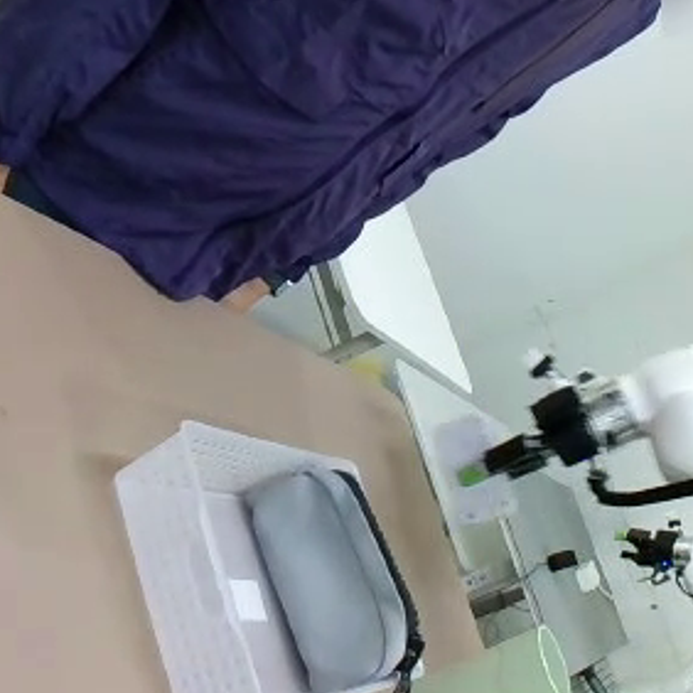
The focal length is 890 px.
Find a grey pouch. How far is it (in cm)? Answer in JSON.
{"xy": [342, 593], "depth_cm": 69.7}
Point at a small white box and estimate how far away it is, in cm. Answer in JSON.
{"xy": [217, 615], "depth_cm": 55.6}
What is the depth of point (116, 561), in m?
0.579
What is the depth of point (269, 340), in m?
0.959
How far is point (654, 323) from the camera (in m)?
3.510
